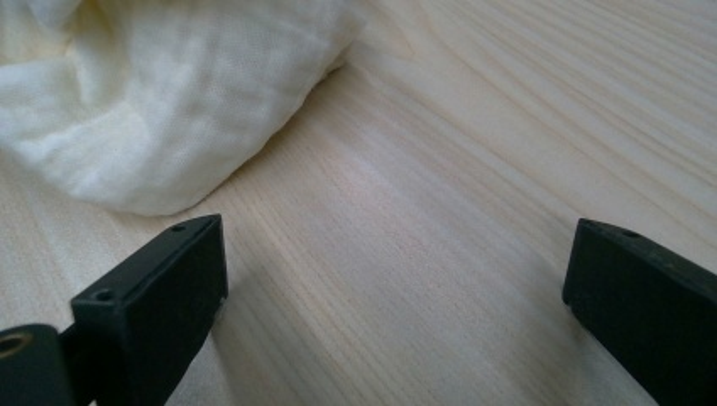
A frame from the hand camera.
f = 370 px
The cloth at (161, 110) appears at a camera distance of 96 millimeters.
By my estimate, the spot at (229, 142) is 106 millimeters from the camera.
The actual distance between the cloth at (161, 110) and the spot at (504, 222) is close to 99 millimeters.
